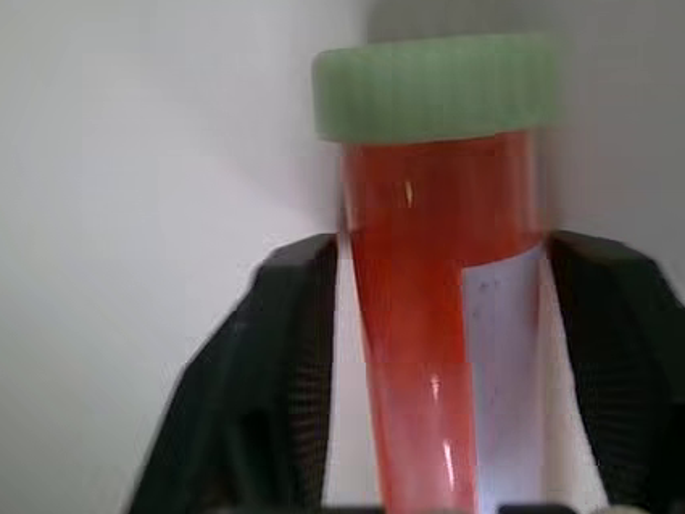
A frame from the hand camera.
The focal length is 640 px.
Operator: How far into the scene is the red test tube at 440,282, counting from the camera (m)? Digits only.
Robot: 0.095
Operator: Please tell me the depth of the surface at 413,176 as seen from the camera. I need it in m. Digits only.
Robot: 0.091
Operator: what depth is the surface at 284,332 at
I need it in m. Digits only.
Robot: 0.075
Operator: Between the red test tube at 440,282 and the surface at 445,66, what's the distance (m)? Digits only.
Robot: 0.031
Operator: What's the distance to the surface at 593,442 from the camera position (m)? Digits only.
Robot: 0.092
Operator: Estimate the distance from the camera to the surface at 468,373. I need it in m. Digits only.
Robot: 0.100
